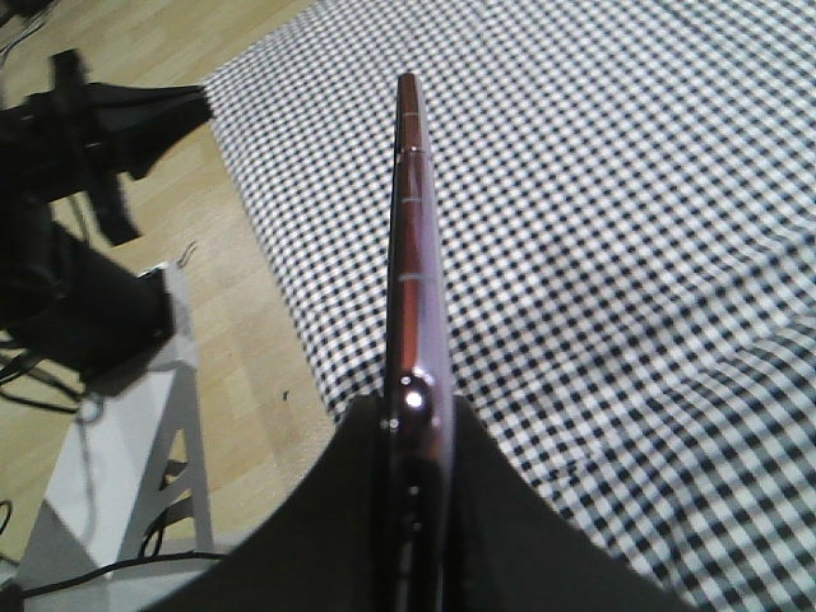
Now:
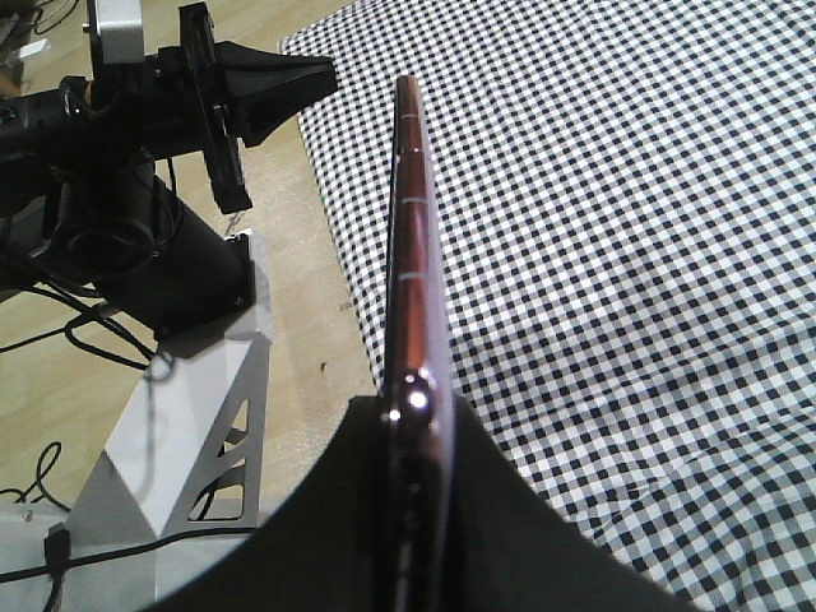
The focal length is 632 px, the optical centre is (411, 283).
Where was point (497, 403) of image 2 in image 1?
hidden
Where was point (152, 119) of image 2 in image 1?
[34, 166]
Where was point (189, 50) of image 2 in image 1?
[59, 94]
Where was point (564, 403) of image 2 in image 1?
[502, 393]
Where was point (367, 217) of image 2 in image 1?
[300, 239]
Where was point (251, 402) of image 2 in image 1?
[185, 431]
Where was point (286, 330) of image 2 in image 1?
[245, 365]
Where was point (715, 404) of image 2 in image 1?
[640, 374]
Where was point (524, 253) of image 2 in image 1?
[451, 254]
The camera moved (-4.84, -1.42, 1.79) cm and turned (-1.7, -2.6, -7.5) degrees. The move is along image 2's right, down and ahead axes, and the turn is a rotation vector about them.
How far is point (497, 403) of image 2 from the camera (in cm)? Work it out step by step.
In image 1: hidden, so can't triangulate
Depth by eye ≈ 70.7 cm
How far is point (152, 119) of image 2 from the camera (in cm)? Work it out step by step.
In image 1: (34, 166)
Lens distortion: small
With the camera's turn undone = (34, 166) rotated by (1.7, 2.6, 7.5) degrees = (89, 104)
Disparity in x = 89 − 152 = -63 px
Pixels from centre = 89 − 411 = -322 px
Depth = (focal length × move right − pixels from centre × move ahead) / disparity = (632 × (-4.84) − (-322) × 1.79) / (-63) = (-3058.88 − (-576.38)) / (-63) = -2482.5 / (-63) = 39.4 cm
